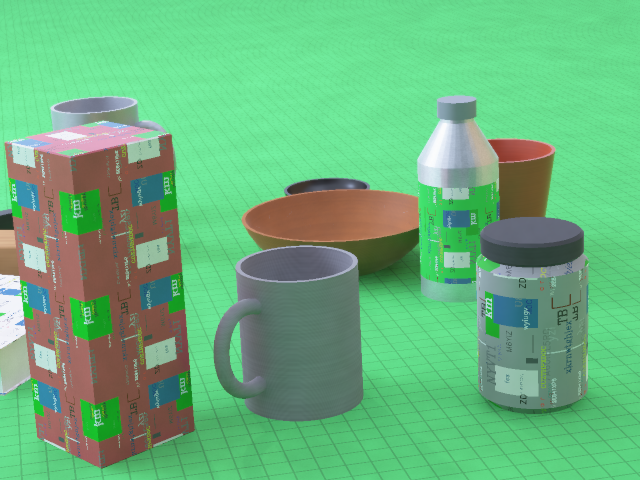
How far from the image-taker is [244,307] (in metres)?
0.88

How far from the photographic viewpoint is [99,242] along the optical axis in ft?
2.69

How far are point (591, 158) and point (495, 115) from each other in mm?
257

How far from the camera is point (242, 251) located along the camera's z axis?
1265 mm

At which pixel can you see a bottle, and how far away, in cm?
(455,201), 108.4 cm

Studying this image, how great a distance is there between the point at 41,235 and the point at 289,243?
33.0 cm

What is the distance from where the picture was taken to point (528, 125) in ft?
5.60

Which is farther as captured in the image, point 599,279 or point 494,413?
point 599,279

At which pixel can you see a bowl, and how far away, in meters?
(340, 223), 1.268 meters

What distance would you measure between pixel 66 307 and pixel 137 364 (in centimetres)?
5.5

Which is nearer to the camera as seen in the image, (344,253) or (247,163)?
(344,253)

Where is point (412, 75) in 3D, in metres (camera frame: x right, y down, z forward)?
(0.133, -0.236, 2.067)

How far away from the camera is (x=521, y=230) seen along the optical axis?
89.3 cm

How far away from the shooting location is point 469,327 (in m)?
1.05

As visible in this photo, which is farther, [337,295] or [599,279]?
[599,279]

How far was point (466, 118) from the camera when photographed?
1083 mm

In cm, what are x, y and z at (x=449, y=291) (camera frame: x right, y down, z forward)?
(9.9, 3.9, 110.6)

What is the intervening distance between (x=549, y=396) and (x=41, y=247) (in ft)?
1.05

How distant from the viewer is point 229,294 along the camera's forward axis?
115.2cm
